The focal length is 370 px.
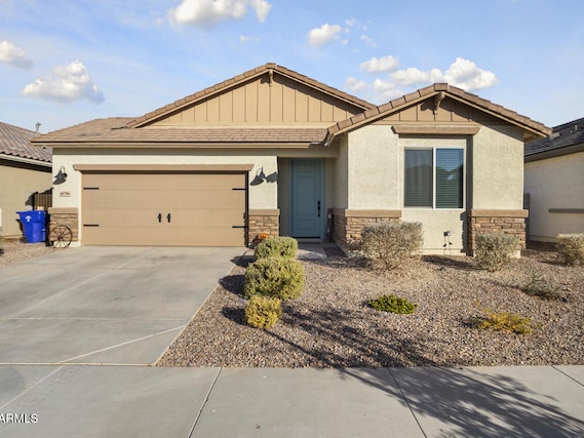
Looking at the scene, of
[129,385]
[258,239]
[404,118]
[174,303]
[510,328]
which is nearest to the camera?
[129,385]

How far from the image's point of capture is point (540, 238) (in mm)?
12658

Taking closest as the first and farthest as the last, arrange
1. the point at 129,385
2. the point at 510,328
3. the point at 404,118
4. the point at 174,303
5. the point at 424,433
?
the point at 424,433 → the point at 129,385 → the point at 510,328 → the point at 174,303 → the point at 404,118

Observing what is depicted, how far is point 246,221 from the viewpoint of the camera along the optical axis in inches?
437

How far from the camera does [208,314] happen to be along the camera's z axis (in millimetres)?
5502

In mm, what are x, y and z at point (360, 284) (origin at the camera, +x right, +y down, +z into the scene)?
(1275, 1215, 6792)

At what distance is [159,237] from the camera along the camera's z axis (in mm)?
11166

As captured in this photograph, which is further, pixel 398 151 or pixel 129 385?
pixel 398 151

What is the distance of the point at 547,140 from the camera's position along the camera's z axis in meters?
12.8

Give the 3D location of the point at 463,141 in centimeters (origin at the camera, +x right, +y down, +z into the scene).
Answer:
(431, -196, 921)

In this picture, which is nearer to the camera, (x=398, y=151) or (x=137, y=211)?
(x=398, y=151)

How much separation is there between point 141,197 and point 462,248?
9238 mm

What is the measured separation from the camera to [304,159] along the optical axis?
12.0 metres

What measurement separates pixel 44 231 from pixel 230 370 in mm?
10882

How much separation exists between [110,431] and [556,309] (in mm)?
6104

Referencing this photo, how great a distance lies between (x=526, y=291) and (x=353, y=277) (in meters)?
2.95

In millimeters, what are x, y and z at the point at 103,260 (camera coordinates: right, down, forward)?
(-4705, 1022, 9169)

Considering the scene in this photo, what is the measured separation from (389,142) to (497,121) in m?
2.70

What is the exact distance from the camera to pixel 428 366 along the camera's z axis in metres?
3.96

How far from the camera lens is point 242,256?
31.2 feet

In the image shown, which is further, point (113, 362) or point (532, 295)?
point (532, 295)

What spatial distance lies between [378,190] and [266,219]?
11.4 ft

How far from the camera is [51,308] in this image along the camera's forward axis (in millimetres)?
5853
